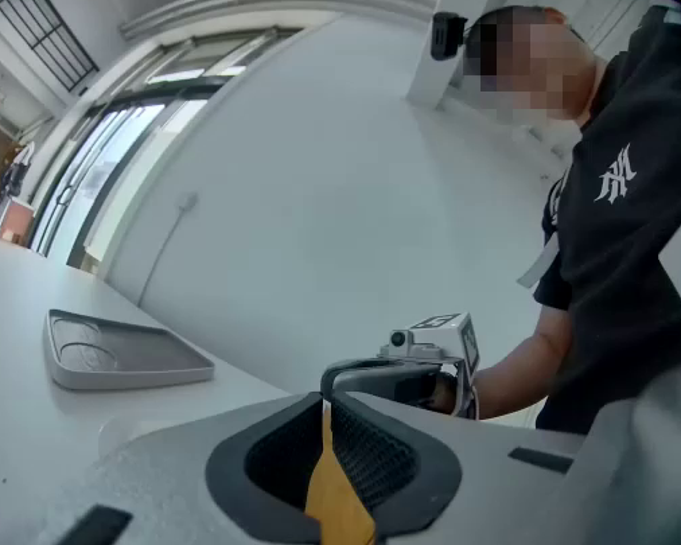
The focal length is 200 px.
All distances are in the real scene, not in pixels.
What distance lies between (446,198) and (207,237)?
1067 millimetres

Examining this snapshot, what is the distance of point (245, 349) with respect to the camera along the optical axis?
639 mm

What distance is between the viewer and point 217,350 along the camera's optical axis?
625mm

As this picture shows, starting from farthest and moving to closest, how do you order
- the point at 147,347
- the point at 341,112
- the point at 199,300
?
the point at 341,112
the point at 199,300
the point at 147,347

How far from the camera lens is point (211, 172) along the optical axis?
2.712 feet

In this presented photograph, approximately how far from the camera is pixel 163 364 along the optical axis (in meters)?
0.28

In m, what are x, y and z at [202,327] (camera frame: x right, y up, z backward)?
(-0.517, -0.203, -0.642)

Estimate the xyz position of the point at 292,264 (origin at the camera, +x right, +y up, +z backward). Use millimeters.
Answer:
(-176, 32, -738)

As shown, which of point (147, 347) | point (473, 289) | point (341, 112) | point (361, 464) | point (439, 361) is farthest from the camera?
point (341, 112)

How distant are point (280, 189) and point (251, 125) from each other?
51.0 cm

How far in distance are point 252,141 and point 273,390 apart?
110.6 centimetres

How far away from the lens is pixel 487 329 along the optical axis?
745 mm

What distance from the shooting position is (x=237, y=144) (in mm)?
881

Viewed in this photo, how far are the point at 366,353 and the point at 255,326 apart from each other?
0.41 metres

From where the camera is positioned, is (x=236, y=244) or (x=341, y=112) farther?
(x=341, y=112)

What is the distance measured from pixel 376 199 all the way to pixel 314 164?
1.058 feet

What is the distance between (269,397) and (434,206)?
94.6 centimetres

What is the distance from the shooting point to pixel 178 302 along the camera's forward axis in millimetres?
657

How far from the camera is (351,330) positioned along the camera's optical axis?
0.69 metres

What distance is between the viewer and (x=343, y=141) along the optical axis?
923mm

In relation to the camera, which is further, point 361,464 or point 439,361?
point 439,361

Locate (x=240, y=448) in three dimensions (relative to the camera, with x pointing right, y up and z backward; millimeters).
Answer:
(-31, -56, -46)
